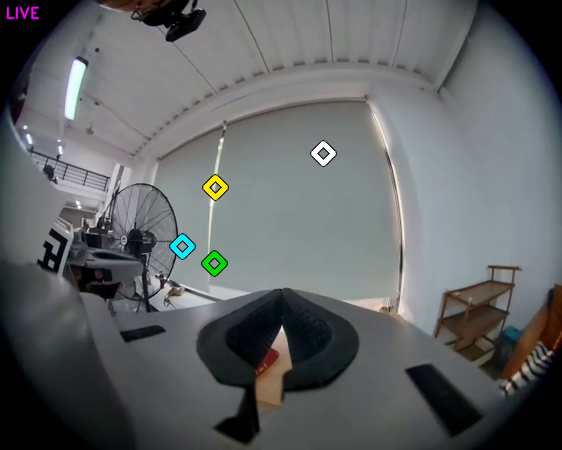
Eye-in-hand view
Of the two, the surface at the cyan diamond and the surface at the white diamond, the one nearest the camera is the surface at the white diamond.
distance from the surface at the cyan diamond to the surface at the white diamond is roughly 74 inches
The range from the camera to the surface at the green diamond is 48 inches.
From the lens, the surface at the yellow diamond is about 53 inches away.
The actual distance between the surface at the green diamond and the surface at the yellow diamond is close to 32 inches.
